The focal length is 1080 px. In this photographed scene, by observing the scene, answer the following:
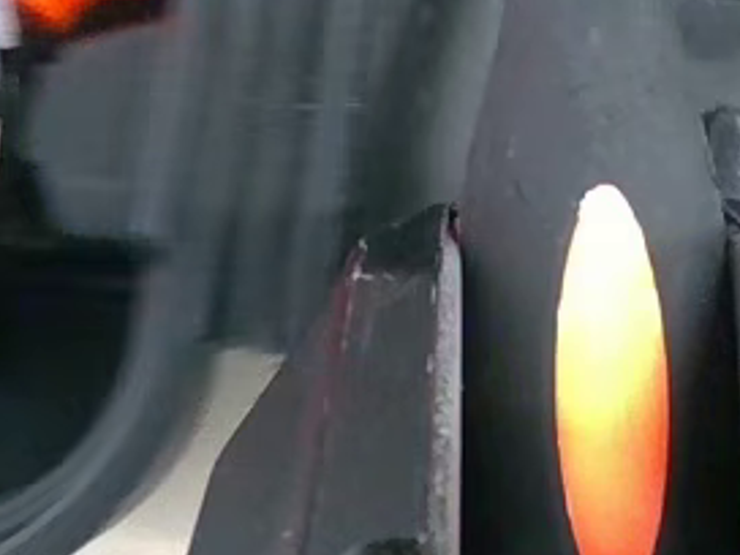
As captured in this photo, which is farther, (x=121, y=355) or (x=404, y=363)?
(x=121, y=355)

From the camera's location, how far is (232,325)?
4.26 inches

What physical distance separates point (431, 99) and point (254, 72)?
0.076 ft

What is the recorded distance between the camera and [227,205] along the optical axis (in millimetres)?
109

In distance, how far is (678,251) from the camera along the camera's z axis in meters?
0.08

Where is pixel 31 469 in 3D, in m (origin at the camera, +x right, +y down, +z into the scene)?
(-0.034, 0.019, 0.115)

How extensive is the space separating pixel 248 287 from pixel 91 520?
2.7 cm

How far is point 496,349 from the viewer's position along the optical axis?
79mm

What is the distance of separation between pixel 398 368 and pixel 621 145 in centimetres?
2.6

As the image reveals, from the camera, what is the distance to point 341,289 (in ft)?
0.25

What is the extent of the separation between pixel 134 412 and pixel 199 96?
0.03 metres

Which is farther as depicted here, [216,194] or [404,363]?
[216,194]

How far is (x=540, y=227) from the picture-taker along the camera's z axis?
0.260 feet

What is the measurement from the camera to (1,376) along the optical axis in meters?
0.12

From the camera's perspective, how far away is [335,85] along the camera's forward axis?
11.2 centimetres

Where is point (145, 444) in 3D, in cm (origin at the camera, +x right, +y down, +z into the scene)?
(-2.1, 1.6, 10.8)

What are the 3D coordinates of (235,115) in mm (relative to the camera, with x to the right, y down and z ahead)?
(-13, -17, 110)

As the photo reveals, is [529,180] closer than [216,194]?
Yes

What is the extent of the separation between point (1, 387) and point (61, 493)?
0.02 metres

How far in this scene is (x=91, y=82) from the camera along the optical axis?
4.54 inches
